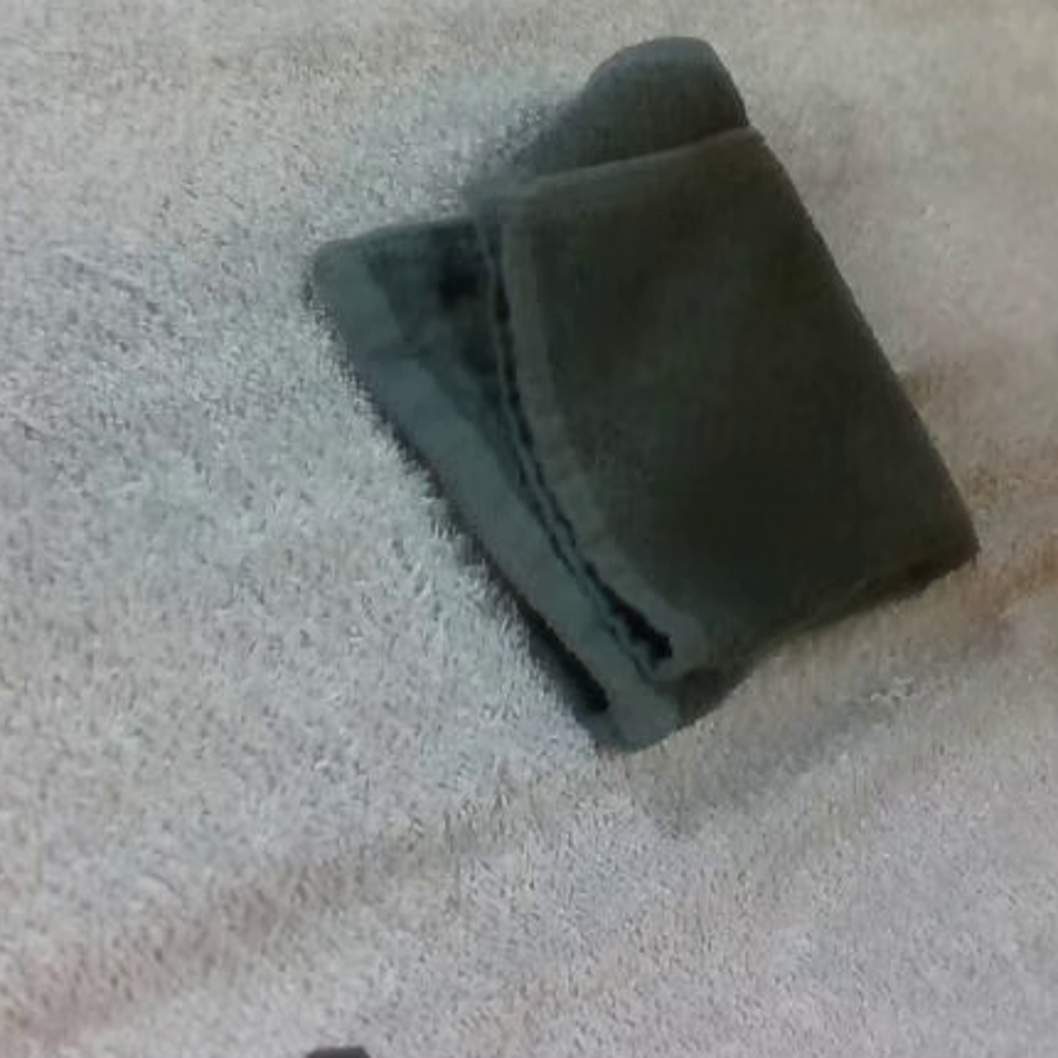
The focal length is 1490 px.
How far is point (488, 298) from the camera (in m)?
0.366
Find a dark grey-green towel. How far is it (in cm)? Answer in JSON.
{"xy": [631, 365], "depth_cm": 38.3}
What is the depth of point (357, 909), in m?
0.297
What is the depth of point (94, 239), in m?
0.318
